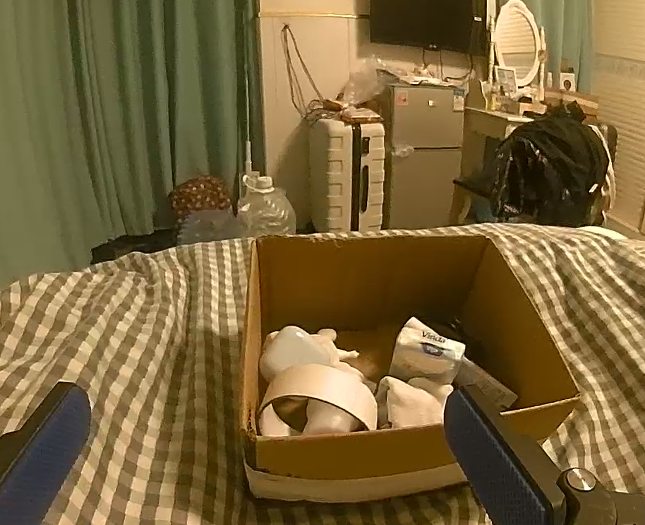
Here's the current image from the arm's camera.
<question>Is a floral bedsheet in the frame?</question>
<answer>no</answer>
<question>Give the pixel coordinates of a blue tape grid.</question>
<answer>no blue tape grid in view</answer>
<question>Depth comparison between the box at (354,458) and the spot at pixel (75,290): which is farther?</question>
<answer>spot at pixel (75,290)</answer>
